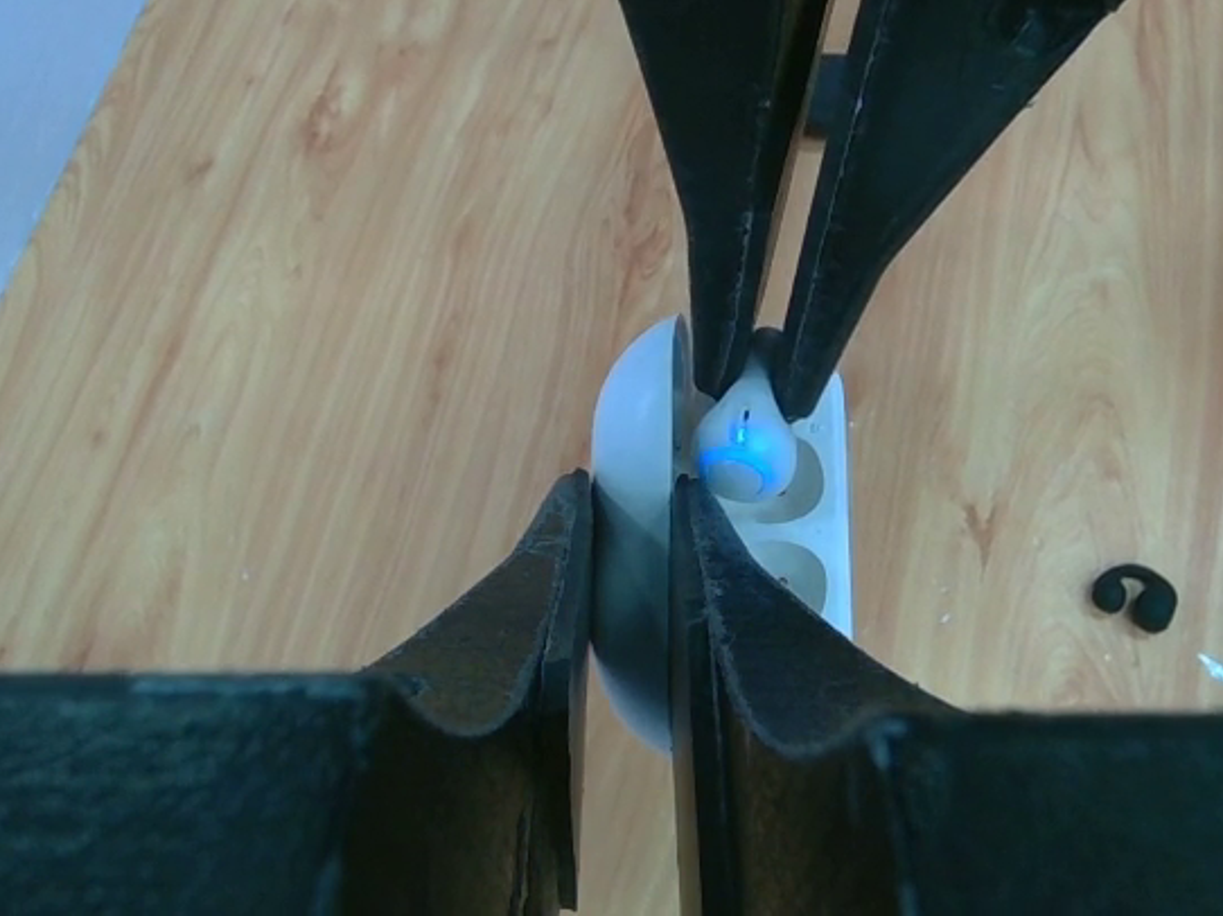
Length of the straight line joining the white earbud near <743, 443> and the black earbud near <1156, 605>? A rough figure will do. 0.26 meters
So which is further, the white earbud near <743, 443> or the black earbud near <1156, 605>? the black earbud
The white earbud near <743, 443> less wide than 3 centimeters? yes
